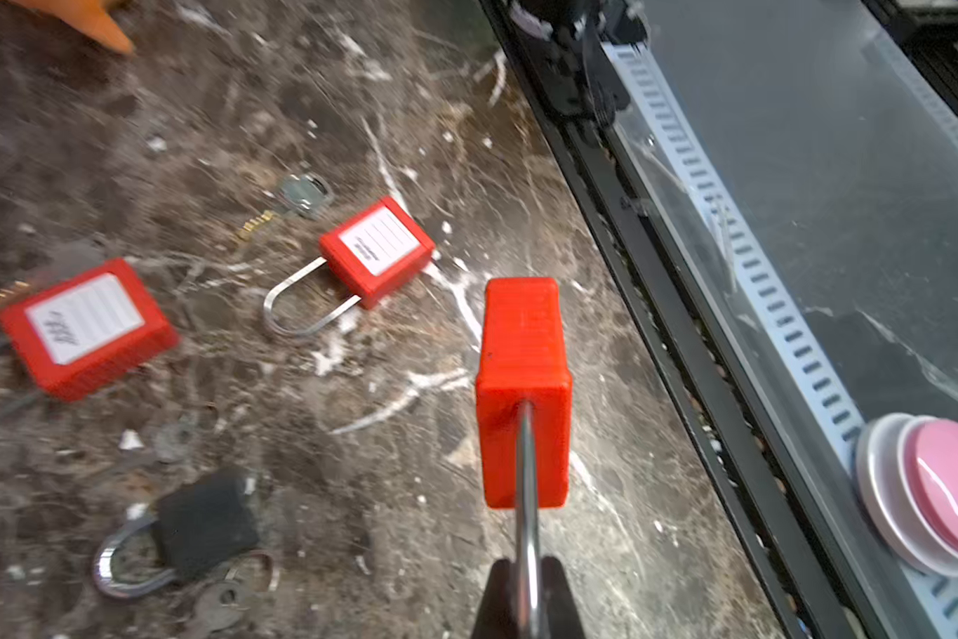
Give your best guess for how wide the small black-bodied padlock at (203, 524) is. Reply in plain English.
Close to 3.1 cm.
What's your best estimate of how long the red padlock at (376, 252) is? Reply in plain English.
Roughly 8.7 cm.
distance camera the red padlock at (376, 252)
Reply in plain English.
I'd say 24.2 cm.
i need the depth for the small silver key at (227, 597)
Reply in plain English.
Around 18.5 cm.
